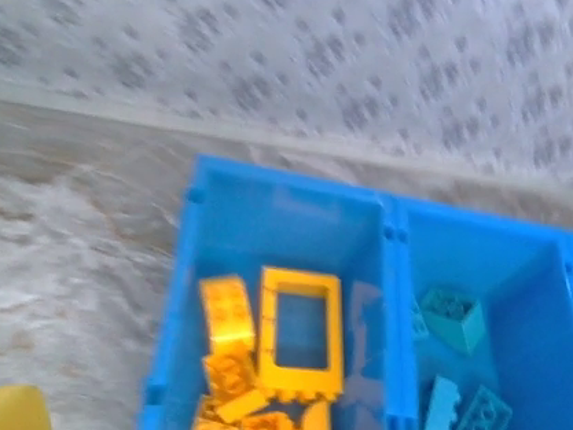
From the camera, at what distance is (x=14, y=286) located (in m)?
0.43

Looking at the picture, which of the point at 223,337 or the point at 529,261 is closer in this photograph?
the point at 223,337

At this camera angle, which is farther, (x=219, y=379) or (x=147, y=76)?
(x=147, y=76)

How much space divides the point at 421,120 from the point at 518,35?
0.424ft

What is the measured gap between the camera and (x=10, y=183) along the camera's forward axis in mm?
471

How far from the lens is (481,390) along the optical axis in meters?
0.45

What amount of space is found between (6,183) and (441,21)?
403 mm

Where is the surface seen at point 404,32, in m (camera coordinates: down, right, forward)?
(-0.162, 0.105, 0.475)

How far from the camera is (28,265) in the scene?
437mm

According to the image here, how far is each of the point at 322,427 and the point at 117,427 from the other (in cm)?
14.7

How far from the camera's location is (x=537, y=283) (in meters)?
0.45

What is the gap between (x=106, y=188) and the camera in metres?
0.49

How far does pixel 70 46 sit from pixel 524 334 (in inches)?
18.91

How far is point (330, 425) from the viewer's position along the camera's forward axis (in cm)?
41.3

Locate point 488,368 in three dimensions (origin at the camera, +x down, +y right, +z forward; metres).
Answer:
(0.139, 0.182, 0.478)

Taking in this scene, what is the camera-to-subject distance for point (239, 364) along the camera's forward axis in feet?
1.31

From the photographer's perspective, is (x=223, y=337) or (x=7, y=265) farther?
(x=7, y=265)

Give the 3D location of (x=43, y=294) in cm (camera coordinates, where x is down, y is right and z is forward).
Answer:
(6.3, -19.1, 42.8)

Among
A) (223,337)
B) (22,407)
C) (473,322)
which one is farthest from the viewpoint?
(473,322)

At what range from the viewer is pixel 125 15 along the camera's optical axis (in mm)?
469

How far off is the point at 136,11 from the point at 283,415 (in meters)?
0.35

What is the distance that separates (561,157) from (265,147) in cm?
34.2

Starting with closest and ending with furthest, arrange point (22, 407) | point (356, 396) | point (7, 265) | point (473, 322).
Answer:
1. point (22, 407)
2. point (356, 396)
3. point (7, 265)
4. point (473, 322)
